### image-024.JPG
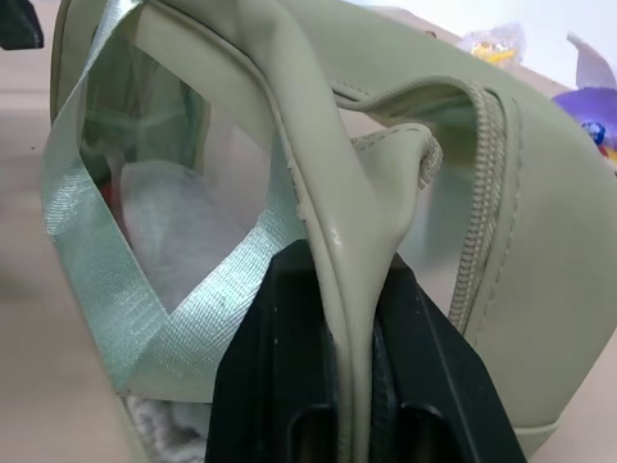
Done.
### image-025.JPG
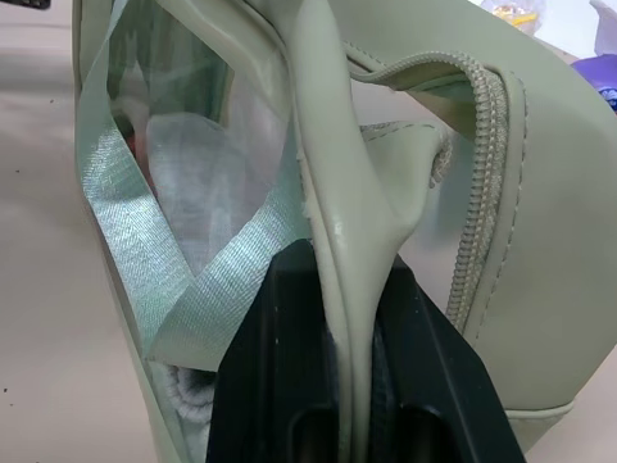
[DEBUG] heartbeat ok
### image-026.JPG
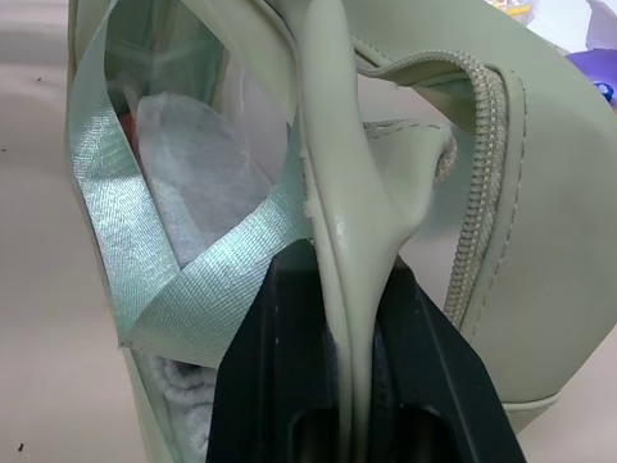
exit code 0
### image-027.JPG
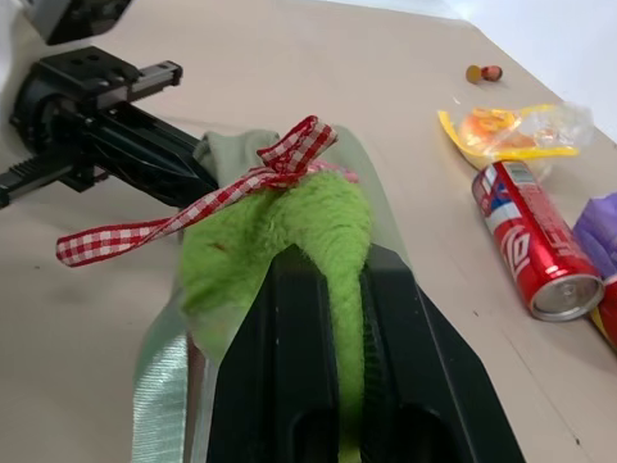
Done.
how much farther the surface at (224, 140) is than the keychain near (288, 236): 8cm
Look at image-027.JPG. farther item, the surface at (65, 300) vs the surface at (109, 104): the surface at (65, 300)
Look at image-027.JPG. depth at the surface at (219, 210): 11cm
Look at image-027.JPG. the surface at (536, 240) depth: 39cm
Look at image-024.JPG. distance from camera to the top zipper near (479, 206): 9cm
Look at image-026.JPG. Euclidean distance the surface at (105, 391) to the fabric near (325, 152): 16cm
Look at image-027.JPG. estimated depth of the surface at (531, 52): 80cm
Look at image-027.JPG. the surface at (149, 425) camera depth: 21cm
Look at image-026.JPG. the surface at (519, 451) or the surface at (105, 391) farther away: the surface at (105, 391)
